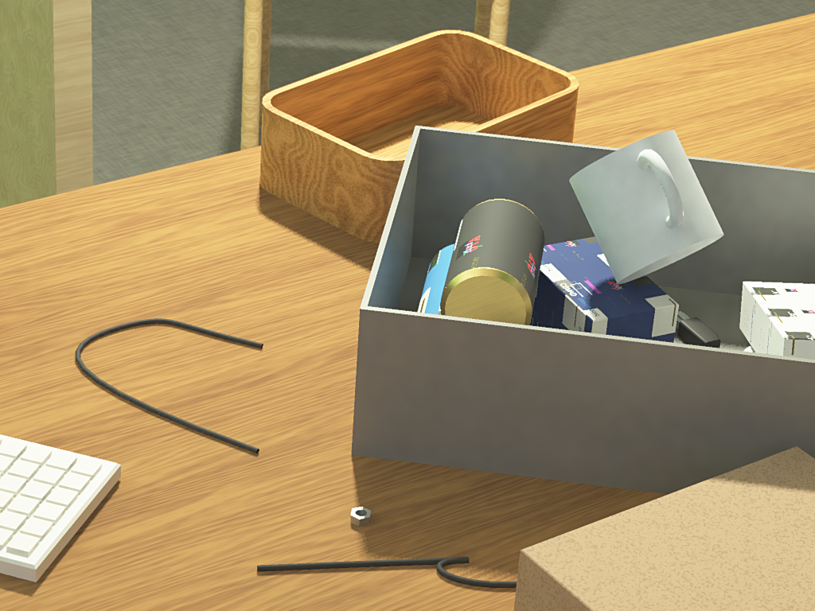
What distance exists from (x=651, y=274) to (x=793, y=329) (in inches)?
10.11

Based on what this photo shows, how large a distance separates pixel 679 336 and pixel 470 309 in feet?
0.77

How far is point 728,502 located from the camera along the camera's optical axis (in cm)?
146.3

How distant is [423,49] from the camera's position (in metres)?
2.05

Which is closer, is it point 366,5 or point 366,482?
point 366,482

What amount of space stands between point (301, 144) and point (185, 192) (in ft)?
0.38

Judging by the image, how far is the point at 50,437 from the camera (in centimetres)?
158.3

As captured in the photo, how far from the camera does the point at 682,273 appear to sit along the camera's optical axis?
181.5 centimetres

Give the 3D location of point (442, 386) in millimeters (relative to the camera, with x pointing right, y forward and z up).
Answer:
(24, 1550, -56)

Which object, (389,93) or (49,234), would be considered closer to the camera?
(49,234)

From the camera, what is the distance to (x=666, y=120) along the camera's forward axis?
6.926ft

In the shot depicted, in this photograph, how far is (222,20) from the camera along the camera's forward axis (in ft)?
14.25

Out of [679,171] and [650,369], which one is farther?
[679,171]

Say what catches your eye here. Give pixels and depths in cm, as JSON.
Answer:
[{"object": "mug", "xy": [645, 206], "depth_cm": 162.0}]

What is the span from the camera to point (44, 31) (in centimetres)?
278.1

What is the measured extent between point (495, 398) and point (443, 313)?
0.08m

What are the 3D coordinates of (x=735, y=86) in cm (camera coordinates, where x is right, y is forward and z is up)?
(32.1, 219.0, 21.5)

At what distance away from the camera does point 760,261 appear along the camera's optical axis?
1.80 m
